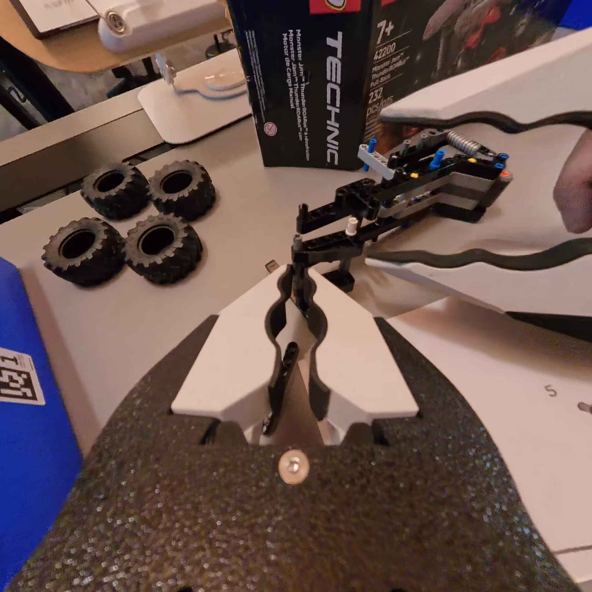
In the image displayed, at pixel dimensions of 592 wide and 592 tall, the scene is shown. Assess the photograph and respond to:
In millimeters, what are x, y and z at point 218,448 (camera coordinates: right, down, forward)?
(-16, 32, 53)

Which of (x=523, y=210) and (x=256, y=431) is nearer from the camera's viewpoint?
(x=256, y=431)

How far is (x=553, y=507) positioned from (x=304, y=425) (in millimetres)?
119

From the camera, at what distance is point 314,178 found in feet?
0.766

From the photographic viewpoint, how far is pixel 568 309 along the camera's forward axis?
0.315 feet

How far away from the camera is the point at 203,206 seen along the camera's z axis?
0.221m

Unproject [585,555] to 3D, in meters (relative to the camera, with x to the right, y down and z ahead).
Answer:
(0.125, 0.112, 0.108)

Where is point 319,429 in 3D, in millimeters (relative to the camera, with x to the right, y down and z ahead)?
(13, 76, 142)

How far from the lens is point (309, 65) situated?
169 millimetres

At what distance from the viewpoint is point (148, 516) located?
0.143 feet

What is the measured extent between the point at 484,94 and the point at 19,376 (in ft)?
0.859

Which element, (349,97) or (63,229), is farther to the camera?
(63,229)

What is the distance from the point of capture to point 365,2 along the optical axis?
5.42 inches

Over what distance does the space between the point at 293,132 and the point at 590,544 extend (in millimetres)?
298

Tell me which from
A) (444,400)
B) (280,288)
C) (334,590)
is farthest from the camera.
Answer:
(280,288)

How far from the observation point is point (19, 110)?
4.007 feet

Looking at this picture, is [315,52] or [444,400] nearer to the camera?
[444,400]

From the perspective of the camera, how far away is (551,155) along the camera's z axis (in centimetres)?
21.1

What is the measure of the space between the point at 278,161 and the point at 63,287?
0.219 m

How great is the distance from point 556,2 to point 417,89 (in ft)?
0.539

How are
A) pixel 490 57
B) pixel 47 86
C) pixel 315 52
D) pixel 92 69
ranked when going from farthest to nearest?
pixel 47 86, pixel 490 57, pixel 92 69, pixel 315 52

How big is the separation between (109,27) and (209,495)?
27.3 cm

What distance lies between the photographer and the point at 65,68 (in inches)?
7.22
